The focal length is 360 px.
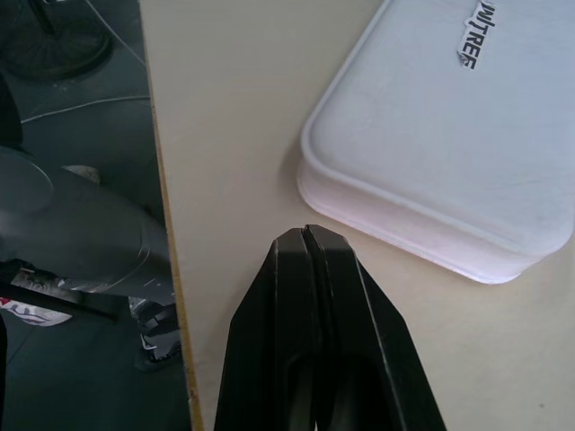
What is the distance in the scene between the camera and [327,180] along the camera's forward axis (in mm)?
110

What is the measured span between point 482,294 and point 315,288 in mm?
77

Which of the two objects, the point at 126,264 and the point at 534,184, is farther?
the point at 126,264

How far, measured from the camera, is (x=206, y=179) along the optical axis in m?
0.137

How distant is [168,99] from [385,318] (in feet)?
0.467

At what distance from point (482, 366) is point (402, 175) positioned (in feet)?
0.206

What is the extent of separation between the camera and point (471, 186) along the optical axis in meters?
0.106

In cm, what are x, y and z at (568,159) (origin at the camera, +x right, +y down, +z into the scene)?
(9.2, -1.8, 11.3)

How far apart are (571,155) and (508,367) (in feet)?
0.233

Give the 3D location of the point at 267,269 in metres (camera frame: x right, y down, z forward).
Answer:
(-0.003, 0.011, 0.073)

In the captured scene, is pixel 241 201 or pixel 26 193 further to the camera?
pixel 26 193

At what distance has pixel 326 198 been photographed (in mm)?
117

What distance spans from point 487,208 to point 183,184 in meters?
0.103

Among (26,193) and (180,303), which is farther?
(26,193)

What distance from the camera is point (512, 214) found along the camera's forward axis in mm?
102

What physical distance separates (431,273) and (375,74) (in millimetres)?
72

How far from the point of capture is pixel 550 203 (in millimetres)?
105

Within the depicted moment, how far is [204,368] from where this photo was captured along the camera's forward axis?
0.323ft

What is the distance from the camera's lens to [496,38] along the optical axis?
138 mm

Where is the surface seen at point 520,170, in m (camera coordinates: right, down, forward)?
(0.074, -0.014, 0.110)

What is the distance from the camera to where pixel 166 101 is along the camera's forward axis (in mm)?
162
